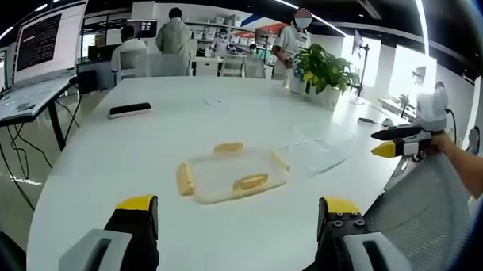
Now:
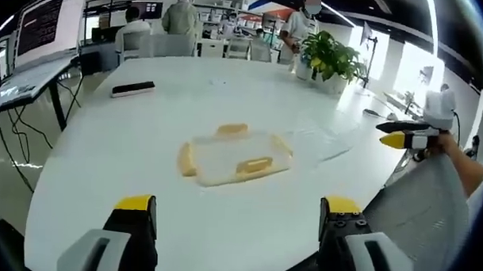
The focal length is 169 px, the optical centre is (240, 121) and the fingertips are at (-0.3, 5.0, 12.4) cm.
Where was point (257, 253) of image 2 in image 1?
[256, 264]
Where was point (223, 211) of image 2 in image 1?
[222, 227]
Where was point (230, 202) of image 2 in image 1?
[228, 218]
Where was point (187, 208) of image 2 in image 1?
[187, 224]
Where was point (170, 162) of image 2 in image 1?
[168, 181]
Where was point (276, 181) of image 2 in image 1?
[273, 195]
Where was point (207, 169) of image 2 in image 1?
[205, 188]
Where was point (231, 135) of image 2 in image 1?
[228, 154]
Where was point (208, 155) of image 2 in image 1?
[206, 174]
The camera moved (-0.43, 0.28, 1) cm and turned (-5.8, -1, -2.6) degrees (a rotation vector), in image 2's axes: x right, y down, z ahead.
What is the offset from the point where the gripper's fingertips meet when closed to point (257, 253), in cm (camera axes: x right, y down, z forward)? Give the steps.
Match in image 1: (256, 264)
Lens distortion: too large to triangulate
Depth by eye ≈ 14.6 cm
Right of the camera ≈ 1.9 cm
Down from the camera ≈ 14.9 cm
Offset = (right, down, depth) - fingertips = (1.9, 14.9, 14.6) - (-0.3, 5.0, 12.4) = (2.2, 9.9, 2.2) cm
Between the fingers? no
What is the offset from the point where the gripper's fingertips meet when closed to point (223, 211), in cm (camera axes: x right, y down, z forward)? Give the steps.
Match in image 1: (222, 227)
Lens distortion: too large to triangulate
Depth by eye ≈ 19.2 cm
Right of the camera ≈ -2.2 cm
Down from the camera ≈ 11.5 cm
Offset = (right, down, depth) - fingertips = (-2.2, 11.5, 19.2) - (-0.3, 5.0, 12.4) = (-1.9, 6.5, 6.8) cm
Between the fingers? no
